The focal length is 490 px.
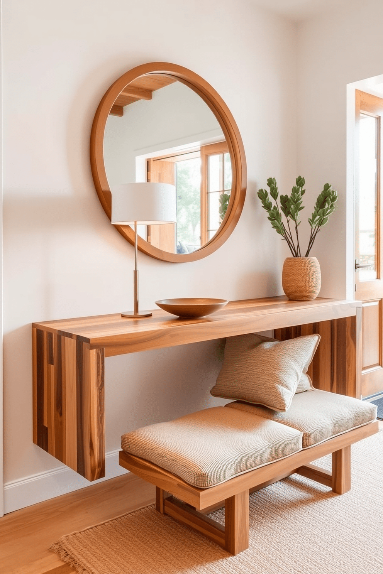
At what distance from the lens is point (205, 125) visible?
267 centimetres

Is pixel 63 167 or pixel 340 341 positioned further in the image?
pixel 340 341

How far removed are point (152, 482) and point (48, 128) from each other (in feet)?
4.83

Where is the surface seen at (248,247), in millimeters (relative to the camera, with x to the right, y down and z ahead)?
(336, -235, 2938)

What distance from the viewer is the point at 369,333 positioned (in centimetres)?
340

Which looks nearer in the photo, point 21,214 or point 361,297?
point 21,214

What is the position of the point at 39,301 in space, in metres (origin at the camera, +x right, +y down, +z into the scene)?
(-0.64, 0.06, 2.07)

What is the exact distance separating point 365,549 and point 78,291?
4.95 ft

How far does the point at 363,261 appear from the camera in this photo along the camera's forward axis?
3.36 meters

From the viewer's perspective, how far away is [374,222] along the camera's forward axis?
343cm

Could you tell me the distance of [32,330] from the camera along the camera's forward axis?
2.05 metres

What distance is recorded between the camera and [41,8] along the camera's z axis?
2045mm

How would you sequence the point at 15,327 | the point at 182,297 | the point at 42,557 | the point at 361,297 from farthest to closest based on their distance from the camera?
the point at 361,297, the point at 182,297, the point at 15,327, the point at 42,557

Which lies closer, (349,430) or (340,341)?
(349,430)

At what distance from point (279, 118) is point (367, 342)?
1604 mm

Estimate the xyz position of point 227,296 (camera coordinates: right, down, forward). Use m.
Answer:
(0.21, 0.05, 2.85)

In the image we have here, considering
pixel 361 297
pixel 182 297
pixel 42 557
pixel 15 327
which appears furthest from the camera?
pixel 361 297

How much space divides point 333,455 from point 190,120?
1779 mm

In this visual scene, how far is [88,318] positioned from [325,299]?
146 centimetres

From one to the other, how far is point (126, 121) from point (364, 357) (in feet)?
7.22

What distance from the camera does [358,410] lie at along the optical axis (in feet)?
6.96

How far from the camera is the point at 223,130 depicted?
2.75 metres

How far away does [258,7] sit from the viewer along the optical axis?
9.63ft
